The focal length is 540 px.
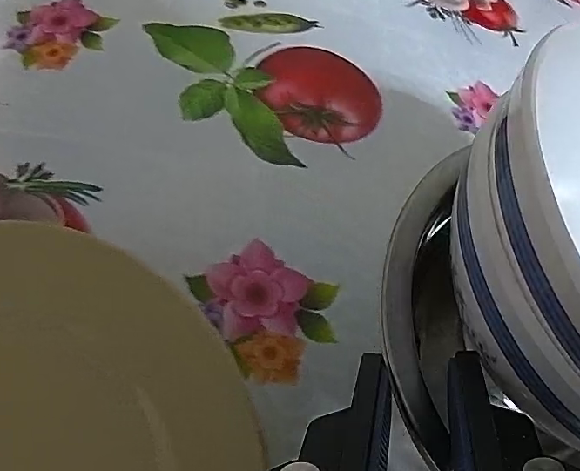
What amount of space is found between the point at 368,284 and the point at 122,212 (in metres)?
0.103

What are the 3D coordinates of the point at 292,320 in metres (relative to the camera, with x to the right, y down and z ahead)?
(0.000, 0.032, 0.200)

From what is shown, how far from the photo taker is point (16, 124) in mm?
213

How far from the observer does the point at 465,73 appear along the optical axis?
304mm

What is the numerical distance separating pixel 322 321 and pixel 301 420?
0.130 ft

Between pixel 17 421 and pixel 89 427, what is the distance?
0.078 feet

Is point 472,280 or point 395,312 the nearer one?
point 472,280

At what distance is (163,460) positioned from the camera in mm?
143

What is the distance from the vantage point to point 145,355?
0.155 m

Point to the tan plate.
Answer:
(26, 373)

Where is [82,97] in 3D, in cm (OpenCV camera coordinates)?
(-9.8, -6.2, 22.9)

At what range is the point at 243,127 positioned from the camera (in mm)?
241

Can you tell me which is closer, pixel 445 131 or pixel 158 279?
pixel 158 279

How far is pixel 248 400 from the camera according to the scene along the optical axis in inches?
5.99

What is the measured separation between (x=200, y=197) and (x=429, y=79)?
0.511ft

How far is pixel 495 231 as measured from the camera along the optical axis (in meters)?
0.089

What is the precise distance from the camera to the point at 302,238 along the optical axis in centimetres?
21.9

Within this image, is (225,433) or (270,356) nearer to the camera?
(225,433)
